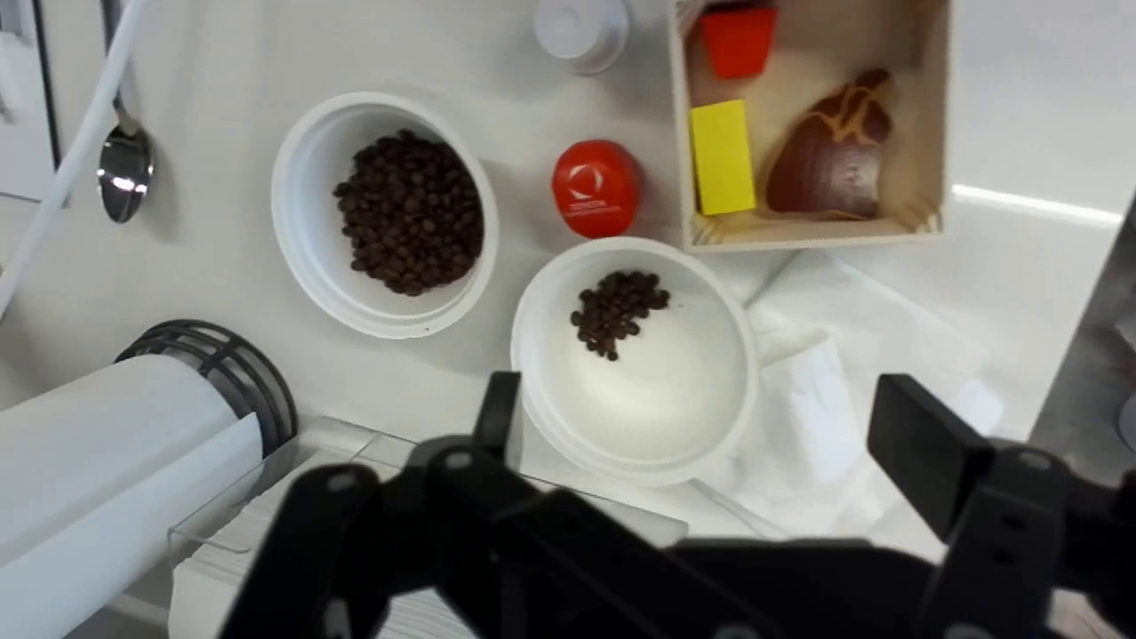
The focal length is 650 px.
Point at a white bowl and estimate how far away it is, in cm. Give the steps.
Location: (352, 118)
Edges: (304, 116), (463, 315)
Size in pixels = √((463 - 304)² + (315 - 116)²) = 255 px
Actual size ≈ 15.3 cm
Depth = focal length · actual size / size in pixels = 650 · 15.3 / 255 = 39.0 cm
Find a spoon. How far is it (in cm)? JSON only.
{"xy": [124, 171], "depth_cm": 47.9}
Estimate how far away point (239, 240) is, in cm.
49.8
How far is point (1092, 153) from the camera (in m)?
0.350
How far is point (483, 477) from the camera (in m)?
0.110
